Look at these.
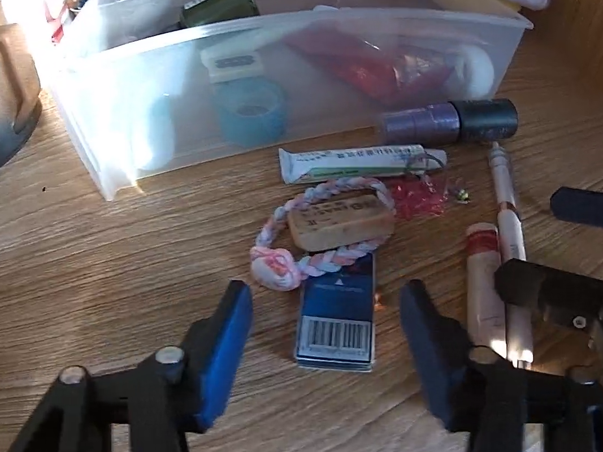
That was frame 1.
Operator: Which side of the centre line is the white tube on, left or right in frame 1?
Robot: right
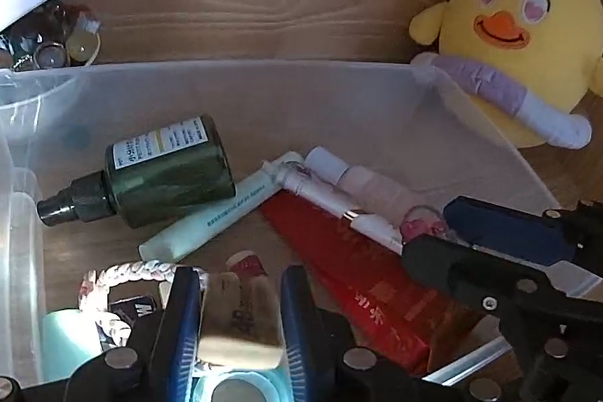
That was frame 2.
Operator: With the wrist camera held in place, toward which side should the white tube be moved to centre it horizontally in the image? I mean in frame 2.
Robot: right
